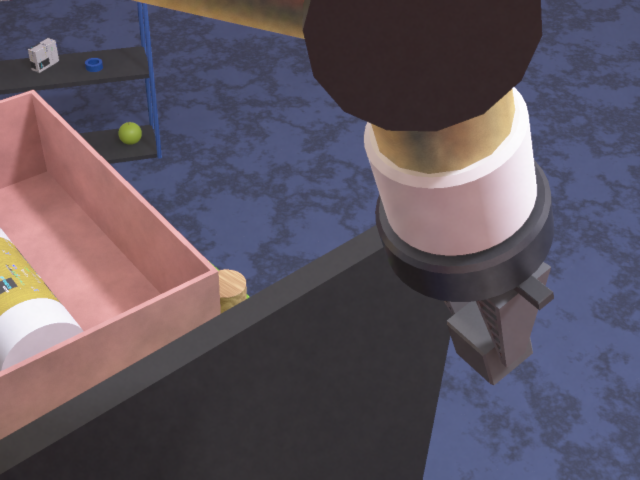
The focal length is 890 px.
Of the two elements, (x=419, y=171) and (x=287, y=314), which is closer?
(x=419, y=171)

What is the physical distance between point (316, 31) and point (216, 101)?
2.796 meters

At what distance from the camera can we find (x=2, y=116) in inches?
42.04

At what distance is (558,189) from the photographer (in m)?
2.720

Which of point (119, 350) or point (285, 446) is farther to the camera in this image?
point (119, 350)

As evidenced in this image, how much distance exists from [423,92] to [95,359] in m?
0.588

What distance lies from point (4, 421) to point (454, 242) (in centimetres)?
54.6

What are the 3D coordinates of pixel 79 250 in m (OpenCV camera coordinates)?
(-0.280, 0.012, 1.040)

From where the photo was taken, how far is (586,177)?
9.094 ft

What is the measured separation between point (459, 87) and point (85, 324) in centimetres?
73.7

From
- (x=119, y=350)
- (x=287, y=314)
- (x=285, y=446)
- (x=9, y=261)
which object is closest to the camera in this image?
(x=287, y=314)

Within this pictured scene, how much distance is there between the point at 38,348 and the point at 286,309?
1.219 feet

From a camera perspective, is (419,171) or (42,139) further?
(42,139)

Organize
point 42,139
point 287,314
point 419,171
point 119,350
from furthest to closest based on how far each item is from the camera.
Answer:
point 42,139 > point 119,350 > point 287,314 > point 419,171

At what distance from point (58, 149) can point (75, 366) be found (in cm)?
37.2

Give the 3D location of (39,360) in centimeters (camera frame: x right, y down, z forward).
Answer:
(-23.9, 10.3, 76.3)

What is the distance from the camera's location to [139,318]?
0.816 m

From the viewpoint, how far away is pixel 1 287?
0.865m

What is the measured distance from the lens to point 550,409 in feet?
6.814

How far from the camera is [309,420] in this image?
2.186 feet

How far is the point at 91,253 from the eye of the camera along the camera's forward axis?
40.82 inches

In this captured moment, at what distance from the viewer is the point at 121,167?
2.723 m

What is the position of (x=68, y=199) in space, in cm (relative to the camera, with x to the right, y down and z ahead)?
(-31.2, -5.0, 111.0)
